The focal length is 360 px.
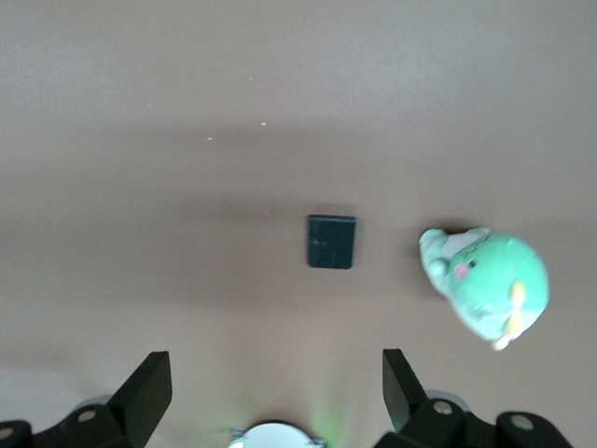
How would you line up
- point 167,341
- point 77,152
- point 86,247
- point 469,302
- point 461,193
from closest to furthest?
point 469,302 → point 461,193 → point 77,152 → point 86,247 → point 167,341

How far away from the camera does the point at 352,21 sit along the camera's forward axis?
46.2cm

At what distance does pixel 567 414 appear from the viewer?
2.078 feet

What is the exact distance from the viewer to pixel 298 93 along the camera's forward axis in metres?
0.50

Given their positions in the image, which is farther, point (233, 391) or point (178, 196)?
point (233, 391)

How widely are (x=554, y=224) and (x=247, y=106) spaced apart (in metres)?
0.48

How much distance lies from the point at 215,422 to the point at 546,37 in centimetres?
83.7

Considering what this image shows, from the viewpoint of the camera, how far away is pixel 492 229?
534 mm

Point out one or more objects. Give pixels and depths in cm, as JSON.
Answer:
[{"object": "green plush", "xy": [494, 280], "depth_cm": 38.2}]

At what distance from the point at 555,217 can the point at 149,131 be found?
1.997 ft

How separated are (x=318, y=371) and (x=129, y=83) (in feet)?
1.85

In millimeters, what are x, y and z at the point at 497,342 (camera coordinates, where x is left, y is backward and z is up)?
(-225, -409, -133)

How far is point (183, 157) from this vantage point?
1.782 ft

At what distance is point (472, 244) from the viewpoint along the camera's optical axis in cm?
42.2

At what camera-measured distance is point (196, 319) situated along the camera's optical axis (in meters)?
0.64

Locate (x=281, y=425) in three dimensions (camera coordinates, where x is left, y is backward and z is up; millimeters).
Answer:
(38, -698, -388)

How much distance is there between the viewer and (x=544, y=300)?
0.38 meters

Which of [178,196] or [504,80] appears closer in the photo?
[504,80]
